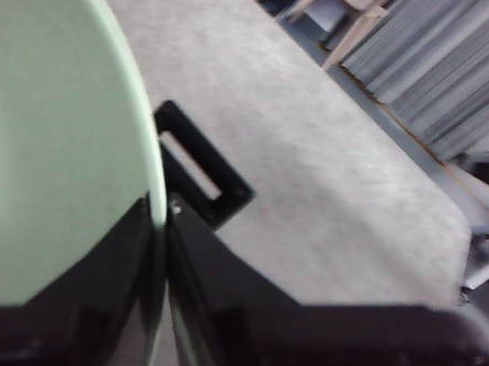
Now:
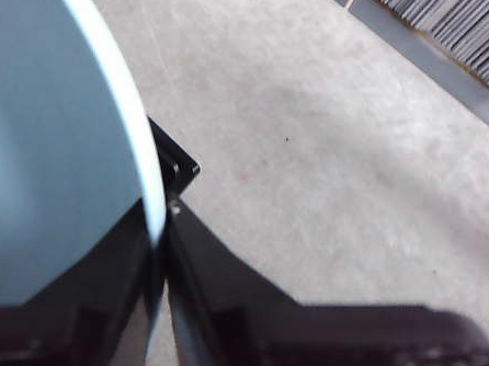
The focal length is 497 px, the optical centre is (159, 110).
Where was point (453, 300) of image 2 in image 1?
hidden
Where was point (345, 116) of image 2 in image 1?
[337, 172]
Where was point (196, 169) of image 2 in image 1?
[252, 197]
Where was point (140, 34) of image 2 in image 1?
[186, 88]
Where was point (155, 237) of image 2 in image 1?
moved
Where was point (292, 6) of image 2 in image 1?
[295, 76]
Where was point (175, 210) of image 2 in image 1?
on the gripper
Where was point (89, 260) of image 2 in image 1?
on the gripper
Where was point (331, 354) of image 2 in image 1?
on the gripper
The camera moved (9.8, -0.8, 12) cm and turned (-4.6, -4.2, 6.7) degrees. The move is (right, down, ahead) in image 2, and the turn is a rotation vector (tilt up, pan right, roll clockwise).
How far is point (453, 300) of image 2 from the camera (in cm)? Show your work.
In image 1: hidden, so can't triangulate
Estimated depth ~ 45.3 cm
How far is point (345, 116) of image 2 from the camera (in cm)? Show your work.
In image 1: (337, 172)
Lens distortion: small
Without the rotation = (337, 172) rotated by (4.6, 4.2, -6.7) degrees = (382, 109)
Disparity in x = 382 - 345 = 37 px
Pixels from centre = 382 - 159 = 223 px
Depth = (focal length * move right - pixels from centre * move ahead) / disparity = (497 * 9.8 - 223 * 12) / 37 = (4870.6 - 2676) / 37 = 2194.6 / 37 = 59.3 cm
